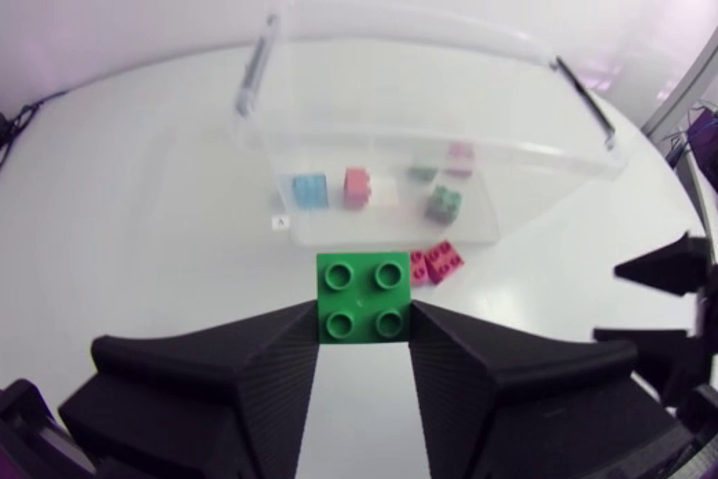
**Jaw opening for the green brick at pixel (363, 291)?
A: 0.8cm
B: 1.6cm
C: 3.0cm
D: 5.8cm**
C: 3.0cm

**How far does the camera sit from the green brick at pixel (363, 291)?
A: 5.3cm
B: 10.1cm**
B: 10.1cm

